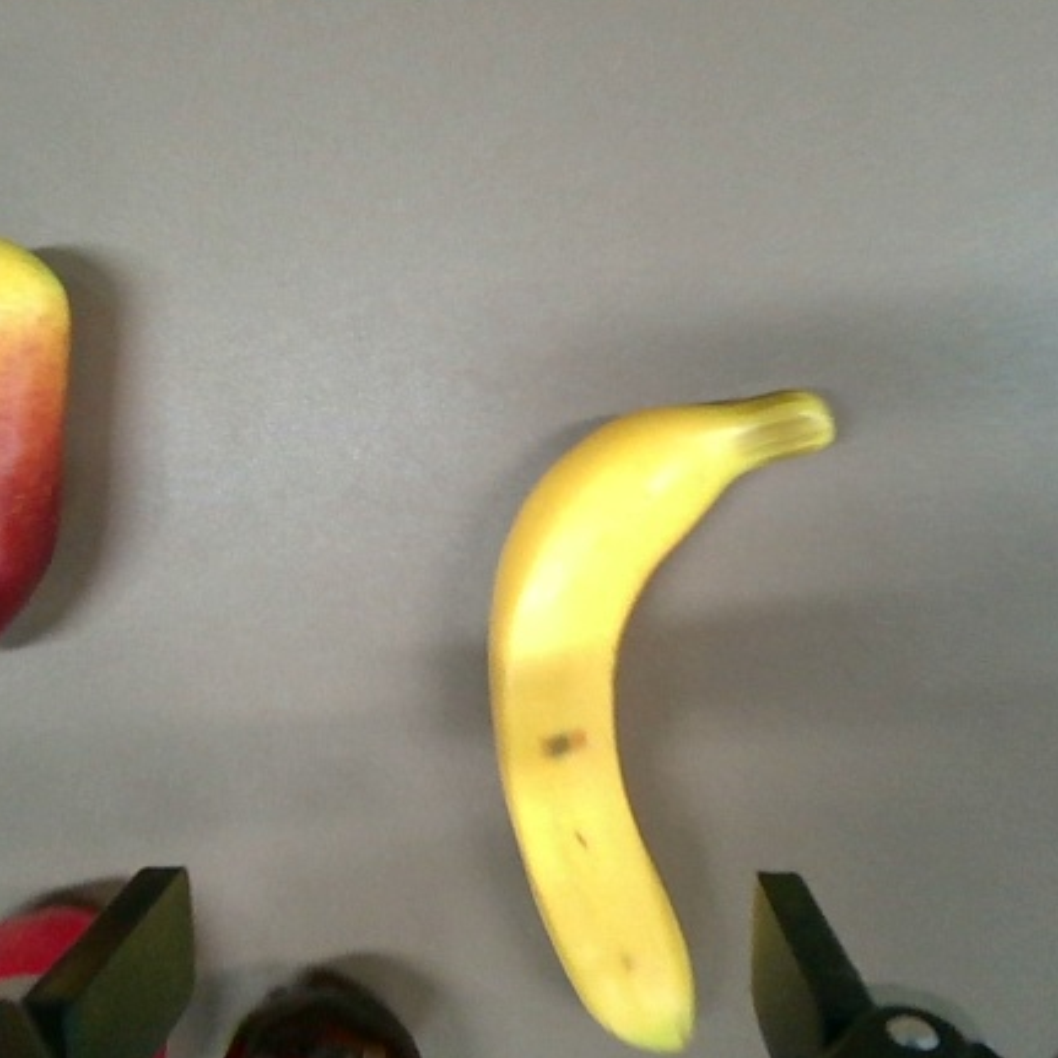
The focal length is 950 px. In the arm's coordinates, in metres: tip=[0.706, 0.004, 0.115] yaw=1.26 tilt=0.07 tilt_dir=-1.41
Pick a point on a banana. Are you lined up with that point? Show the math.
Banana: at (595, 703)
Spot straight below the gripper: (509, 767)
Offset right in the image ~ 0.022 m
Offset up in the image ~ 0.016 m
Image right, in the arm's axes = (cos(yaw), sin(yaw)) = (cos(1.26), sin(1.26)) = (0.306, 0.952)
Image up, in the arm's axes = (-sin(yaw), cos(yaw)) = (-0.952, 0.306)
Move = offset right * image right + offset up * image up = 0.022 * (0.306, 0.952) + 0.016 * (-0.952, 0.306) = (-0.009, 0.026) m
Goal = tip + move = (0.706, 0.004) + (-0.009, 0.026) = (0.697, 0.030) m
Distance to move = sqrt((-0.009)**2 + 0.026**2) = 0.028 m
Lined up (within 0.02 m)? 0.028 >= 0.02, so no
